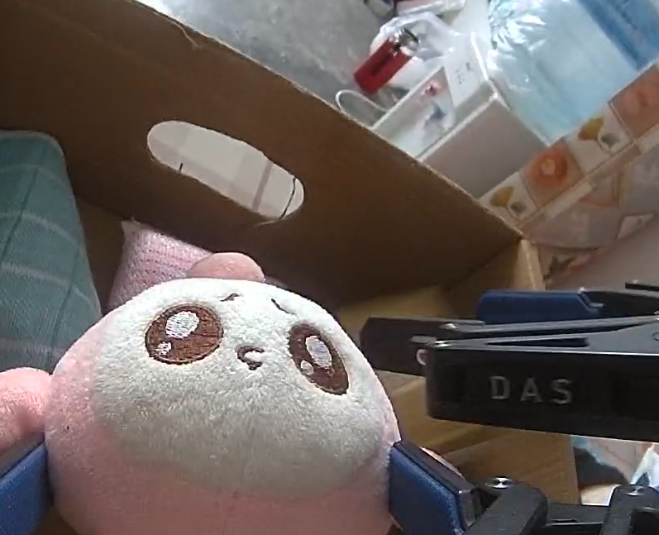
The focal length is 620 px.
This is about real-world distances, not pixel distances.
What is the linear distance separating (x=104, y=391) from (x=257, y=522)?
40 millimetres

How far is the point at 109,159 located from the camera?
0.875 feet

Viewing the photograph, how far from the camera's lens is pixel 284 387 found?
122 mm

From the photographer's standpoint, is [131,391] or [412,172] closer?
[131,391]

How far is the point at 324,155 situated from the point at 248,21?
47.60 inches

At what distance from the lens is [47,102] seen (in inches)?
9.57

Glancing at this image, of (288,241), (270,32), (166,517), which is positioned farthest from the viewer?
(270,32)

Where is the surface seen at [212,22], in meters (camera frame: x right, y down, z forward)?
(-0.234, -0.529, 1.248)

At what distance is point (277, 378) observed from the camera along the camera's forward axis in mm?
122

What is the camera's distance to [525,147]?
1.023 metres

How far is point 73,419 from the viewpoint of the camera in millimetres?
115

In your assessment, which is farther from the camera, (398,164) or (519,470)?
(398,164)

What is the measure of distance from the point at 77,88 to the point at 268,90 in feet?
0.266

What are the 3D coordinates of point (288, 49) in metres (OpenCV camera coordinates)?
(-0.081, -0.506, 1.380)

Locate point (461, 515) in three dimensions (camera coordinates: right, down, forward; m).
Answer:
(0.024, 0.042, 0.100)

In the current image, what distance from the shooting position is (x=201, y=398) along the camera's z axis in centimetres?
11.5

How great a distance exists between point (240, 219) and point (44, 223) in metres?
0.100

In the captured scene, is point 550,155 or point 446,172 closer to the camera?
point 550,155

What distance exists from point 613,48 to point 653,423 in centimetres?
98.7

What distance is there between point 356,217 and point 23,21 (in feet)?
0.559

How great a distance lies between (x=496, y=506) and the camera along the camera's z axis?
0.305ft

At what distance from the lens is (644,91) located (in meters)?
0.795

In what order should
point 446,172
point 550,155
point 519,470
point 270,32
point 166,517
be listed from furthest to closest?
1. point 270,32
2. point 446,172
3. point 550,155
4. point 519,470
5. point 166,517
